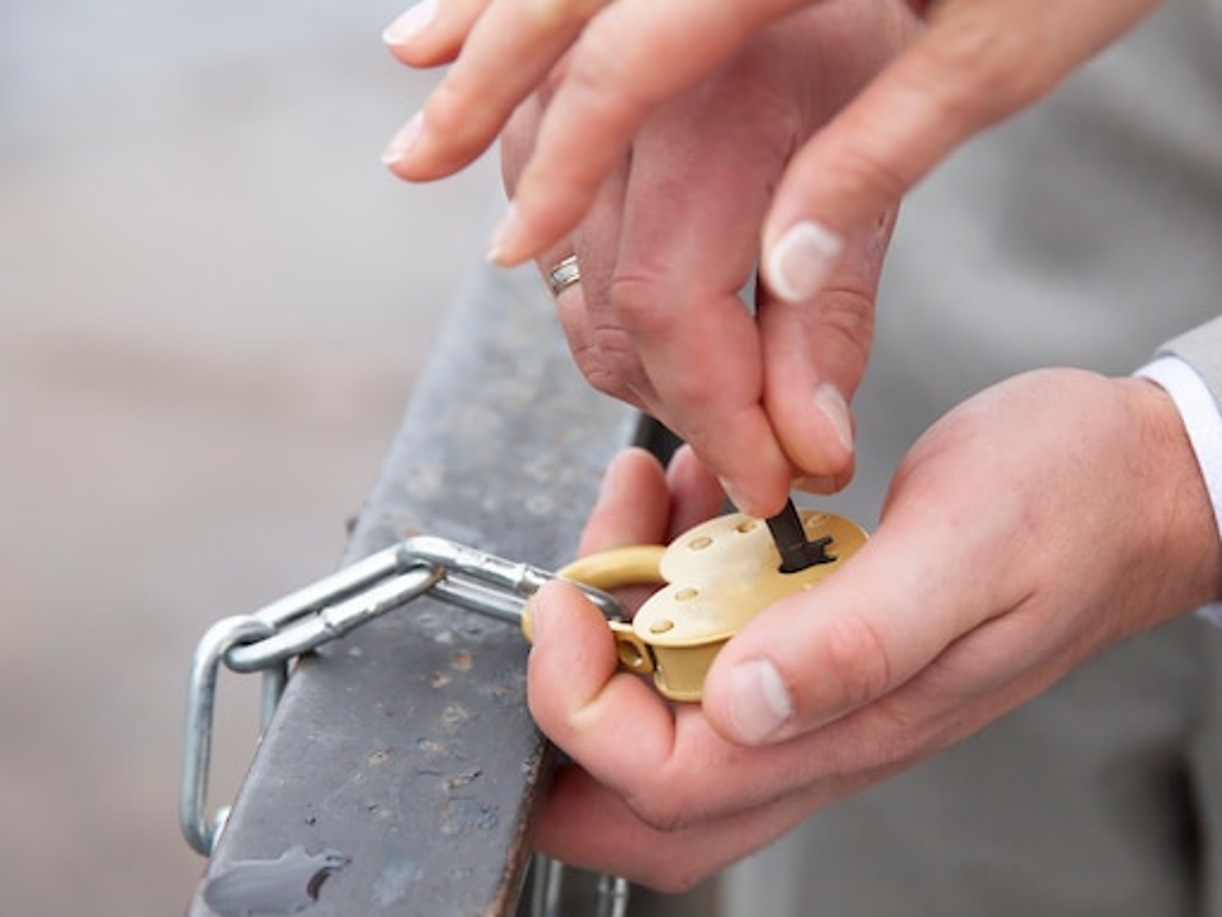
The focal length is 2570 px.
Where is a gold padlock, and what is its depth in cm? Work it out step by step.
Pixel: (705, 591)
Opposite edges: (526, 631), (855, 524)
Apparent size = sqrt((855 - 526)**2 + (631 - 524)**2) = 346 px
Physical size ~ 8.0 cm
Distance = focal length * physical size / apparent size = 2570 * 8.0 / 346 = 59.4 cm
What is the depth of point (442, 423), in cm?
64.4
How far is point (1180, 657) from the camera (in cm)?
79.4
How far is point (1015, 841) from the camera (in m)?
0.854
